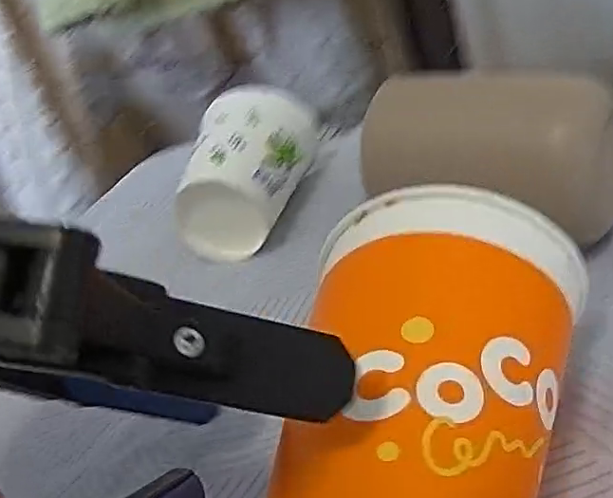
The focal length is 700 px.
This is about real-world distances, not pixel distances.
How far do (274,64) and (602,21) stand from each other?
513 mm

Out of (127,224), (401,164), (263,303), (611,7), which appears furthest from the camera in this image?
(611,7)

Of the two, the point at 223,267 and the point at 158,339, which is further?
the point at 223,267

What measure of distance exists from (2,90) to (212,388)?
2.996 ft

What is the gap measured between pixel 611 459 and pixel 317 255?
0.188m

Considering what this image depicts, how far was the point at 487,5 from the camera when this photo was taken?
0.963m

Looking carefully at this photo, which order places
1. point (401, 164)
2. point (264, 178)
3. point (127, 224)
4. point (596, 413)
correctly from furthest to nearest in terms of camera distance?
1. point (127, 224)
2. point (264, 178)
3. point (401, 164)
4. point (596, 413)

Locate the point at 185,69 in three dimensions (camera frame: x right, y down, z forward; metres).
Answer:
(-0.247, -0.358, 1.369)

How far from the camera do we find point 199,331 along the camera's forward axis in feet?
0.436

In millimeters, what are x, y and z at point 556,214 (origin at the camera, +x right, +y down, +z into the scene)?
(101, -15, 274)

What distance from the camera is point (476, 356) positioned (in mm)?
170

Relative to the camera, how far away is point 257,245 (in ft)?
1.205

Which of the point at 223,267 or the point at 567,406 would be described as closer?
the point at 567,406

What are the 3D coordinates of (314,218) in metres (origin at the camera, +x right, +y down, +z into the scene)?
(0.004, -0.016, 0.381)

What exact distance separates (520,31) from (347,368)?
36.64 inches

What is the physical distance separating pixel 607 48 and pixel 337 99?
0.439m

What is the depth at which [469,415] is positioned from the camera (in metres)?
0.157

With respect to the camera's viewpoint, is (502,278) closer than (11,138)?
Yes

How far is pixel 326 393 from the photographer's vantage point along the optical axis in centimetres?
14.6

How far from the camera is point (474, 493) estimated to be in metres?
0.142

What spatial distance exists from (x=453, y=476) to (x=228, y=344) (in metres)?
0.056

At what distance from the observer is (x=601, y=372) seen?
229 mm

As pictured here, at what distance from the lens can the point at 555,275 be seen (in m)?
0.183
